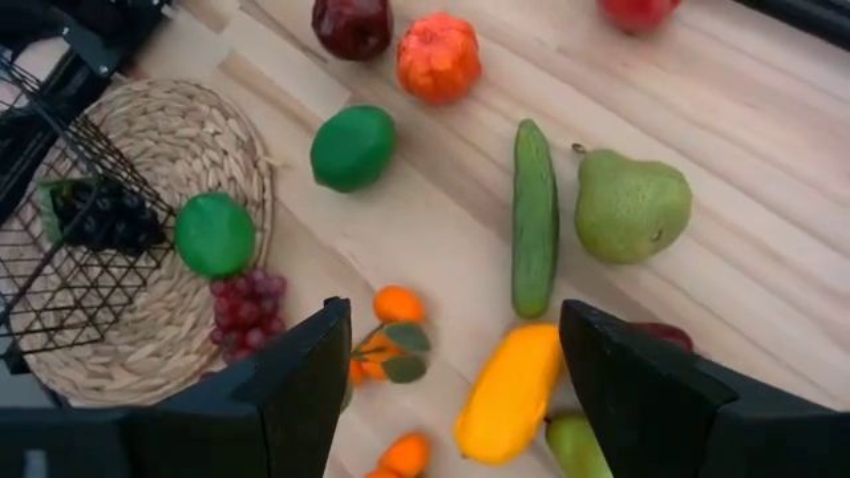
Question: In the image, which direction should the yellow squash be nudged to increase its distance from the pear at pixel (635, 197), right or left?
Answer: left

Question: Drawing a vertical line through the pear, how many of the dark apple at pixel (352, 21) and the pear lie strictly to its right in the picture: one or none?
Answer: none

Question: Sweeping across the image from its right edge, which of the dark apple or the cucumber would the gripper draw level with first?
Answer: the cucumber

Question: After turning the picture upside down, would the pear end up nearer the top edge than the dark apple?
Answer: yes

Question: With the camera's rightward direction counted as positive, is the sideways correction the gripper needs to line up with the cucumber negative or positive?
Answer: positive

